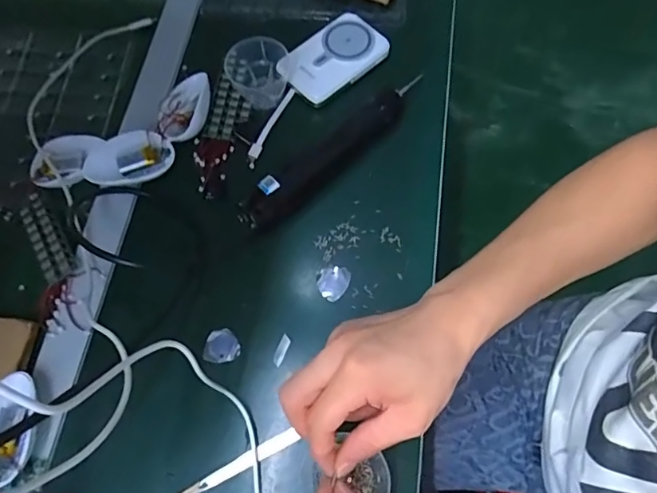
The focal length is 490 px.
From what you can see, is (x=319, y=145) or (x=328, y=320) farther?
(x=319, y=145)

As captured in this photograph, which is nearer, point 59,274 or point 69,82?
point 59,274

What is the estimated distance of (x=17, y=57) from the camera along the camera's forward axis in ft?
1.876

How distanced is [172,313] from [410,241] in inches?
9.04

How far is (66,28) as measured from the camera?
59.7 cm

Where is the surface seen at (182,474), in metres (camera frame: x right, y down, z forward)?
(-0.118, 0.185, 0.399)

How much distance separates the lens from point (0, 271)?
0.474 metres

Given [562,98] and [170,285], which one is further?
[562,98]

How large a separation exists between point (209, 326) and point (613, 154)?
0.363 meters

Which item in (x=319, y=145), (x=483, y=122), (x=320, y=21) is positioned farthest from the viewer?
(x=483, y=122)

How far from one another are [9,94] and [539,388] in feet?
2.171

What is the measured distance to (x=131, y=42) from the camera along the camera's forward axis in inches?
22.69

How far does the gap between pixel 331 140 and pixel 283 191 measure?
76 millimetres

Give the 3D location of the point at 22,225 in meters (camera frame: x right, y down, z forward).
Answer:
(-0.301, -0.021, 0.484)

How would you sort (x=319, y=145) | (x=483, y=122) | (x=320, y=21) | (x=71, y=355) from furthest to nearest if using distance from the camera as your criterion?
1. (x=483, y=122)
2. (x=320, y=21)
3. (x=319, y=145)
4. (x=71, y=355)

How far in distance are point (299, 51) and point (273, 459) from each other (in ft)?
1.327

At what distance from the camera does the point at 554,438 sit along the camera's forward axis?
45.5cm

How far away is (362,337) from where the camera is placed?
12.52 inches

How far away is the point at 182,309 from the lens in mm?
447

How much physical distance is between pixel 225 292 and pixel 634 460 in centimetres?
33.6

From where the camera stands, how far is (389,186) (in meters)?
0.484

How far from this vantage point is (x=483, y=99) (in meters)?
1.394

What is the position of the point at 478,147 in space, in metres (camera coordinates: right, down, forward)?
(0.414, -0.273, 1.352)
